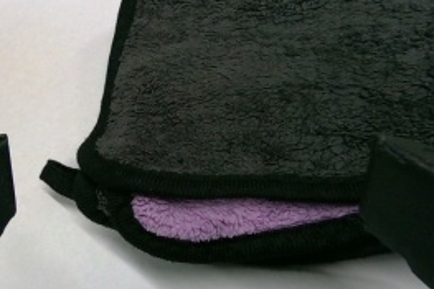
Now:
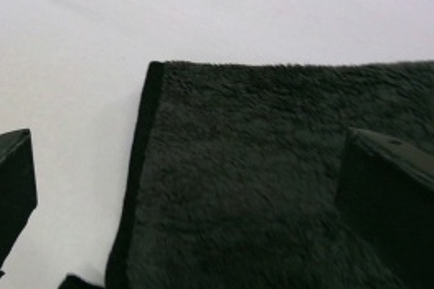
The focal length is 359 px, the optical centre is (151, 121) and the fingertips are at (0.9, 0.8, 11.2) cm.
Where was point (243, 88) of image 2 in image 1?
out of view
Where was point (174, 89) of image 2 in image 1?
[148, 7]
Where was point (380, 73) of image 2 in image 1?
out of view
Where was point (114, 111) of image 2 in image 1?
[100, 40]
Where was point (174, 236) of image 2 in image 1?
[143, 119]
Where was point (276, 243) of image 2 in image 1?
[235, 111]
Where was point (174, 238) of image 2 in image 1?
[143, 120]
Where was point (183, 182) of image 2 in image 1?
[153, 75]
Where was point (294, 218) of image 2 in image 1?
[253, 90]
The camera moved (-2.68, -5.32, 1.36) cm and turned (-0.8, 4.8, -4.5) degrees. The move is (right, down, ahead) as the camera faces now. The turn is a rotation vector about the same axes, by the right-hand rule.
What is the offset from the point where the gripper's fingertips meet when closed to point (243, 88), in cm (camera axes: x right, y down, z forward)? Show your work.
In image 1: out of view, so can't triangulate
Depth by eye ~ 19.0 cm
Right of the camera = (x - centre x) * depth / focal length = (243 - 151) * 19.0 / 359 = 4.9 cm
Down from the camera = (y - centre y) * depth / focal length = (88 - 121) * 19.0 / 359 = -1.7 cm
From the fingertips = (right, down, depth) - fingertips = (4.9, -1.7, 19.0) - (0.9, 0.8, 11.2) = (4.0, -2.5, 7.8) cm
Between the fingers? no
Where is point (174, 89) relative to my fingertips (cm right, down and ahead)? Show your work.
In image 1: (148, 7)
Lens distortion: small
With the camera's turn undone = (148, 7) rotated by (0.8, -4.8, 4.5) degrees = (127, 0)
Shift in y = 0 - 89 = -89 px
Pixels from centre = 0 - 121 = -121 px
Depth = (focal length * move down - pixels from centre * move ahead) / shift = (359 * (-5.32) - (-121) * 1.36) / (-89) = (-1909.88 - (-164.56)) / (-89) = -1745.32 / (-89) = 19.6 cm
Right of the camera = (x - centre x) * depth / focal length = (174 - 151) * 19.6 / 359 = 1.3 cm
Down from the camera = (y - centre y) * depth / focal length = (89 - 121) * 19.6 / 359 = -1.7 cm
From the fingertips = (right, down, depth) - fingertips = (1.3, -1.7, 19.6) - (0.9, 0.8, 11.2) = (0.4, -2.5, 8.4) cm
Between the fingers? no
